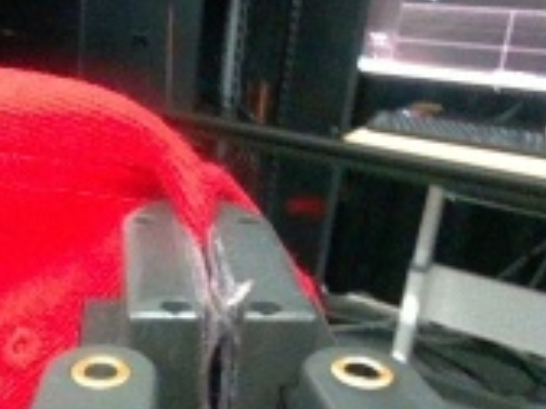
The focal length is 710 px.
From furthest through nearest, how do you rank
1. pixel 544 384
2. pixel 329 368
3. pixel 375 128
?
pixel 544 384, pixel 375 128, pixel 329 368

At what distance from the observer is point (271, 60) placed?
216.7 centimetres

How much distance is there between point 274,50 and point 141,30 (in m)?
0.569

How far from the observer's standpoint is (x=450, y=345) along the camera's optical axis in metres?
2.257

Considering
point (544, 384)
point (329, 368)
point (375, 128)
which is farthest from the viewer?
point (544, 384)

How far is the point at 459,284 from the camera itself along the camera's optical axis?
1.811m

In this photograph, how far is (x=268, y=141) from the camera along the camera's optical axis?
1257mm

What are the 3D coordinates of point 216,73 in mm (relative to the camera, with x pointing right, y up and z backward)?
(-180, 401, -2183)

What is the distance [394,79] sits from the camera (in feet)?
5.568

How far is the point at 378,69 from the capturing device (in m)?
1.685

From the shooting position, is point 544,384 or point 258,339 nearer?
point 258,339

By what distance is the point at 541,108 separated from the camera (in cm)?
162.3

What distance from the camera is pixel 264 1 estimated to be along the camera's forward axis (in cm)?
212.2

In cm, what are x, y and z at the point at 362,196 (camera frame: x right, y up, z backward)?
(26.1, 2.3, -229.5)

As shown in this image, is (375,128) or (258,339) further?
(375,128)

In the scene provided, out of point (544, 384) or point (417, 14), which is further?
point (544, 384)

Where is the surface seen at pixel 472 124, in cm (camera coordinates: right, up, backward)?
(40.6, 16.6, -161.5)

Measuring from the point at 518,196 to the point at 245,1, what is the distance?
1.222 meters

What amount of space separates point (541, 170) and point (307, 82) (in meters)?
0.919

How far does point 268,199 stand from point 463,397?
78.5 centimetres

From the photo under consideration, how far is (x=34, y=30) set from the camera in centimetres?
157.6

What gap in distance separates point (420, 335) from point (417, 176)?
1210mm
